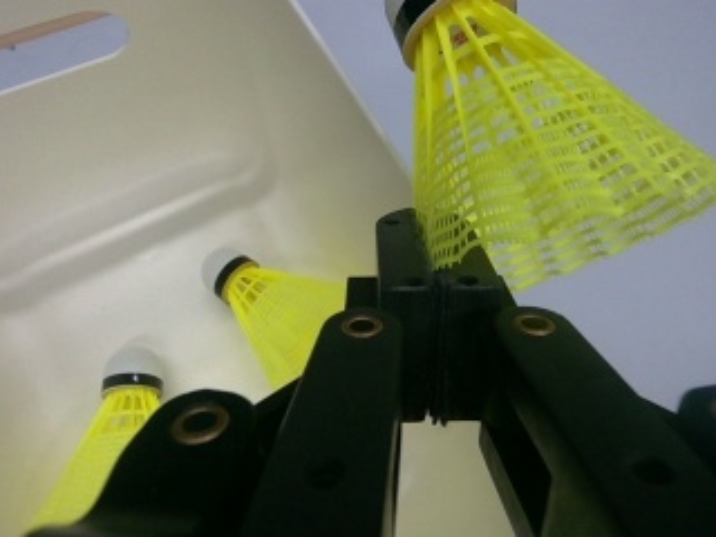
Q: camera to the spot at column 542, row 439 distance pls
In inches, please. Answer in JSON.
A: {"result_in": 2.4}
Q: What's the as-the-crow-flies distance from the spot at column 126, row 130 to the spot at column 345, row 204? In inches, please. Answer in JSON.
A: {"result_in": 4.9}
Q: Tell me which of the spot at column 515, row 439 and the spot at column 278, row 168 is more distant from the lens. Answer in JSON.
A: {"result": "spot at column 278, row 168"}
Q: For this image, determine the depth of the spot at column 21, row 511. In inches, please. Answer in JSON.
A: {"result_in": 9.3}
